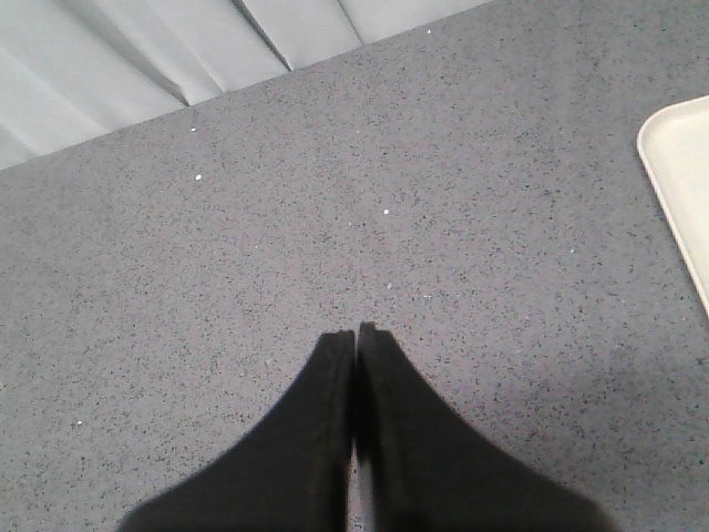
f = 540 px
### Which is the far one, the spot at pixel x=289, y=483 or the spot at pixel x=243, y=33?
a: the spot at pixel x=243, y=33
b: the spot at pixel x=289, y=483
a

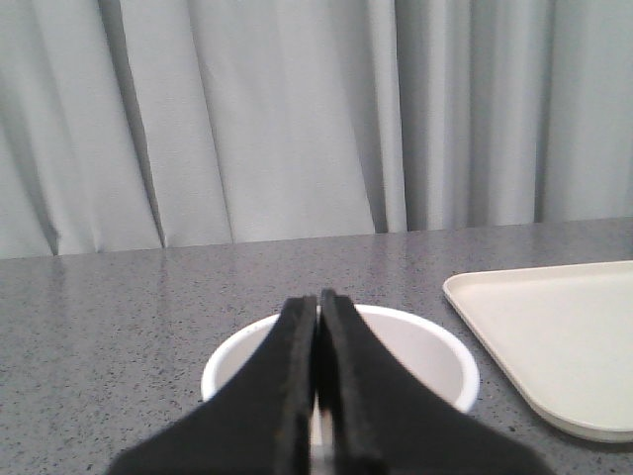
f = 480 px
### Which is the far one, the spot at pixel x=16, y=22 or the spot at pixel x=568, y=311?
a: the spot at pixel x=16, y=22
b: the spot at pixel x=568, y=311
a

